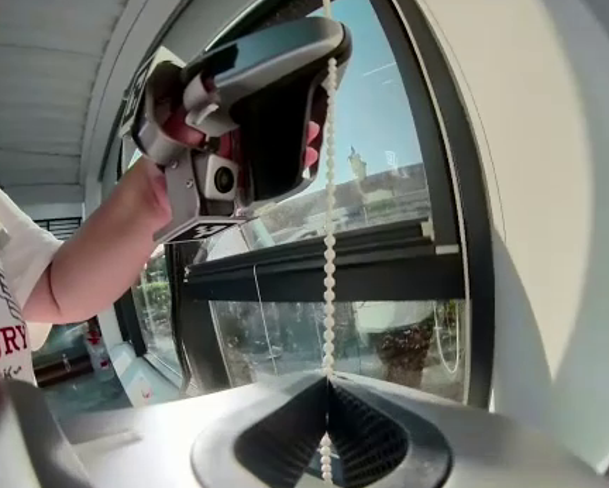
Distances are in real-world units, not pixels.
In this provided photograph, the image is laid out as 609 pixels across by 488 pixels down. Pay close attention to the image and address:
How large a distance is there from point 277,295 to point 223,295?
226 mm

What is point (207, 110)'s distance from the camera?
127 mm

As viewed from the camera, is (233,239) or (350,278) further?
(233,239)

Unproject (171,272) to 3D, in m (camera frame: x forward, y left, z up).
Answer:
(0.742, 0.502, -0.097)

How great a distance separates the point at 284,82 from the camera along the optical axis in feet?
0.39

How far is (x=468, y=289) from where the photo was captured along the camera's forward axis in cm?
23.1

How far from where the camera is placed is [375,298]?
1.127 ft

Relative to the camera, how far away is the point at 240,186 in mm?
166

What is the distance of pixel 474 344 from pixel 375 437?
0.28 m

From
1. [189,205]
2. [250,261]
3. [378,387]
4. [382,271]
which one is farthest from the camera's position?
[250,261]

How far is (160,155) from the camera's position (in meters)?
0.13

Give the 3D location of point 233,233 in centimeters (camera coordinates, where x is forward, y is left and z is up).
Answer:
(59.2, 19.9, 3.1)

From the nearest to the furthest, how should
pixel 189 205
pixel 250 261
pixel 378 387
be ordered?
pixel 378 387 < pixel 189 205 < pixel 250 261

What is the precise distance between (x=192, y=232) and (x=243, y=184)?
0.175ft

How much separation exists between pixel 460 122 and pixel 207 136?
11.74 inches

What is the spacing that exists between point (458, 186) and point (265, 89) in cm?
25.7

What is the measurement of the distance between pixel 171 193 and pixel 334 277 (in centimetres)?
30.3

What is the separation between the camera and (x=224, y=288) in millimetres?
602

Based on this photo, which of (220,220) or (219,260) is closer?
(220,220)

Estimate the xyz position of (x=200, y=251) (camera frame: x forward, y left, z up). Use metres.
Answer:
(0.744, 0.374, -0.022)

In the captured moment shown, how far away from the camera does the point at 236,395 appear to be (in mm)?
73

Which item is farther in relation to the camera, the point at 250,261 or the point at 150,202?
the point at 250,261

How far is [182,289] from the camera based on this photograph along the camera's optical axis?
75.6 centimetres
